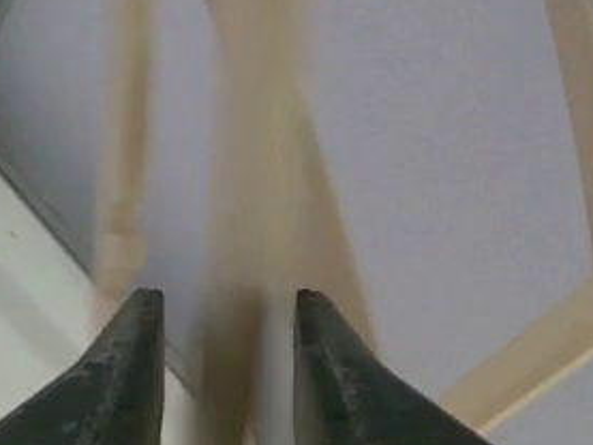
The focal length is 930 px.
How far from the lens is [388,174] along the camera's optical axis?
1.755ft

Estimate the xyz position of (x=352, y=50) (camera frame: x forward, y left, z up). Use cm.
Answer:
(51.6, -3.0, 9.6)

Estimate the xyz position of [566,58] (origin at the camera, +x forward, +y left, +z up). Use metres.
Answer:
(0.461, -0.132, 0.081)

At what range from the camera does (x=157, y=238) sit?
650 mm

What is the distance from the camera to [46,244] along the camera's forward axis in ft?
1.966

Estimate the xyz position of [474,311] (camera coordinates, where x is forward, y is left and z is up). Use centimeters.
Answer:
(53.8, -10.1, -5.1)

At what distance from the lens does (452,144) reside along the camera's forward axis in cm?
50.8

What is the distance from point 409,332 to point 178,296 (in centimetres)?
18.1

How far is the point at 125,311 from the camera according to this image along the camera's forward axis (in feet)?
0.428

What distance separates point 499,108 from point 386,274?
0.128m

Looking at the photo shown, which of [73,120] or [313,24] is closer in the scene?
[313,24]

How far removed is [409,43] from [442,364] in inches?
7.62

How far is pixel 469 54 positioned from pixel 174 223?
0.246 m

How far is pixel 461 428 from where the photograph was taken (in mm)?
91

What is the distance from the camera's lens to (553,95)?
470 mm

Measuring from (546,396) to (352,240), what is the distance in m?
0.142

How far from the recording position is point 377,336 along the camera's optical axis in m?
0.578

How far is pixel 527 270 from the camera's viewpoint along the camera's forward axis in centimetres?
51.3

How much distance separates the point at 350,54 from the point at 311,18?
0.030 meters
